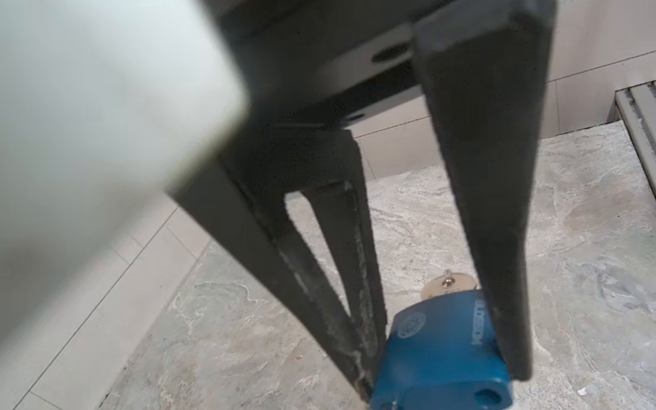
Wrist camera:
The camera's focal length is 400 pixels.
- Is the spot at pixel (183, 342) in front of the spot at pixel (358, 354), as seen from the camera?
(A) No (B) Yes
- A
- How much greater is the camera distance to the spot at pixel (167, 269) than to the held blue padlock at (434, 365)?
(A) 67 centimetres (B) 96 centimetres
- A
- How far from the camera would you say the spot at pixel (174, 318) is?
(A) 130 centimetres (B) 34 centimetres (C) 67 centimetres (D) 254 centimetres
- C
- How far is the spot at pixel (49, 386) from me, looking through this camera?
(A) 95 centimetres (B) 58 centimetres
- B
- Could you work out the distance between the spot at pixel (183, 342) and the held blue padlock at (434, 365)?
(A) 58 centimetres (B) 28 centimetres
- A
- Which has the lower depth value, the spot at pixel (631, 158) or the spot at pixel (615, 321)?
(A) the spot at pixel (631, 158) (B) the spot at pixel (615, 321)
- B
